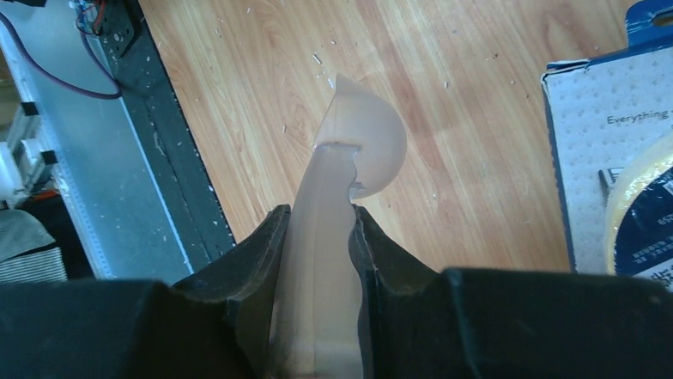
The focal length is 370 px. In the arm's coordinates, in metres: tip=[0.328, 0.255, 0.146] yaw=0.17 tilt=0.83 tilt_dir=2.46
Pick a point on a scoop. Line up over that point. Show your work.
Scoop: pixel (363, 130)
Where the gripper would land: (427, 150)
Gap right in the image ≈ 0.004 m
Gap up in the image ≈ 0.030 m
Image right, in the arm's axes = (cos(yaw), sin(yaw)) = (cos(0.17), sin(0.17)) = (0.986, 0.169)
Image up, in the arm's axes = (-sin(yaw), cos(yaw)) = (-0.169, 0.986)
Move = gap right * image right + gap up * image up = 0.004 * (0.986, 0.169) + 0.030 * (-0.169, 0.986) = (-0.001, 0.030) m
New position = tip + move = (0.328, 0.255) + (-0.001, 0.030) = (0.327, 0.285) m
Distance to move = sqrt((-0.001)^2 + 0.030^2) = 0.030 m
Lined up to begin with (within 0.02 m)? 0.030 >= 0.02, so no
